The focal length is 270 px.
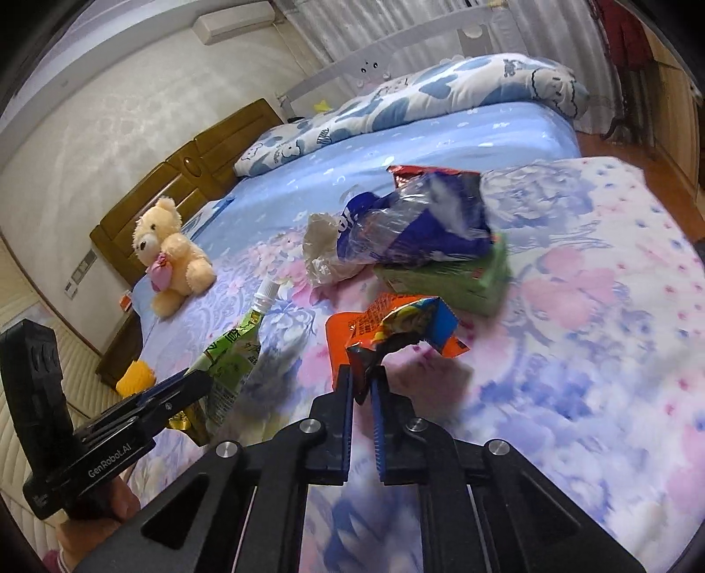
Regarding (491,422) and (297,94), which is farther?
(297,94)

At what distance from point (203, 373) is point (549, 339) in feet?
0.72

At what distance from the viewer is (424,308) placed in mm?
114

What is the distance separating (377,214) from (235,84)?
2.58 m

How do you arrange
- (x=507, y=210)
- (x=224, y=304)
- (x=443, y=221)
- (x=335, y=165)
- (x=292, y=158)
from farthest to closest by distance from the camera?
(x=292, y=158), (x=335, y=165), (x=224, y=304), (x=507, y=210), (x=443, y=221)

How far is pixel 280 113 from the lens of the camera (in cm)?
190.3

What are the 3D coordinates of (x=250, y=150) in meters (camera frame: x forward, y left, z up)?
(1.668, 0.799, 1.126)

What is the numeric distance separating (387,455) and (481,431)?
0.08m

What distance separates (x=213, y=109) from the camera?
5.098ft

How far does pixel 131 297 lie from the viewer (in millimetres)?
1328

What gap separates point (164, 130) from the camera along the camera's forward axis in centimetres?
133.0

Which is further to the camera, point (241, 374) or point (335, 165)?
point (335, 165)

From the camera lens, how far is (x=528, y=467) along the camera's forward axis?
0.05 meters

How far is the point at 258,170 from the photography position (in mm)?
1540

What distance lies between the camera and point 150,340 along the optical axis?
46.9 cm

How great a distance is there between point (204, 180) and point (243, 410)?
2.01 m

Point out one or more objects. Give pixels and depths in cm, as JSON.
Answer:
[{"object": "blue bag", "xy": [419, 220], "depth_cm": 13.4}, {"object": "whitish crumpled wad", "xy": [319, 246], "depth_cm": 23.3}, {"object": "orange wrapper", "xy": [396, 321], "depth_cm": 11.3}, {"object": "green box", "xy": [454, 277], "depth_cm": 15.2}, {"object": "red wrapper", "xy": [406, 171], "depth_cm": 22.2}]

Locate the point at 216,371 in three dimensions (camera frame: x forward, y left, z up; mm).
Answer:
(172, 102, -49)
